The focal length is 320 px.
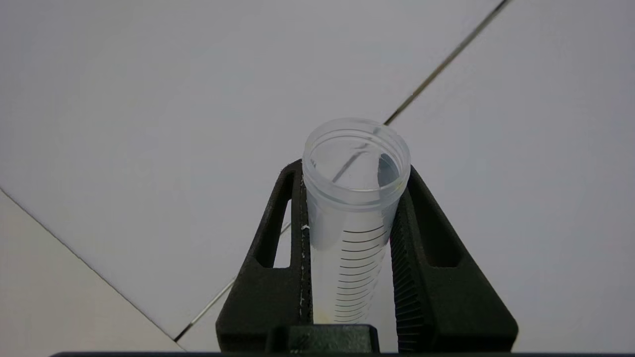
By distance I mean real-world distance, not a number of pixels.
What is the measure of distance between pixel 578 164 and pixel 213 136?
32.6 cm

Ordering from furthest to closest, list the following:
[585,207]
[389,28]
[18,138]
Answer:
[18,138] → [585,207] → [389,28]

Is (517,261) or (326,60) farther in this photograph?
(517,261)

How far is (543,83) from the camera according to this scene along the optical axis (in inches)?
10.97

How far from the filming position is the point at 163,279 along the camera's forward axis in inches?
13.93

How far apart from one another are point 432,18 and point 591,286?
0.956 feet

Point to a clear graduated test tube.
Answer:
(353, 218)

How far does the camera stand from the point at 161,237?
1.105 feet

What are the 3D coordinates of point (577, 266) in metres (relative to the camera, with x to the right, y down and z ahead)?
(0.245, 0.080, 0.305)

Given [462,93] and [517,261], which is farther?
[517,261]

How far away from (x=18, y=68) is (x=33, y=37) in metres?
0.04

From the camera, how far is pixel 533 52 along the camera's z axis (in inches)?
10.86

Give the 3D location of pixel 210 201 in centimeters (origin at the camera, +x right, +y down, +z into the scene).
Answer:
(-10.5, 1.8, 30.9)

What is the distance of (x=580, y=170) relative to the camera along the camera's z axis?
287mm

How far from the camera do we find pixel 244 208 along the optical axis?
303 mm

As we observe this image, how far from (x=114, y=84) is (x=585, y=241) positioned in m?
0.46

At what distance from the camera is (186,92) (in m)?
0.28

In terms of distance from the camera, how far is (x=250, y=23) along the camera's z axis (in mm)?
255
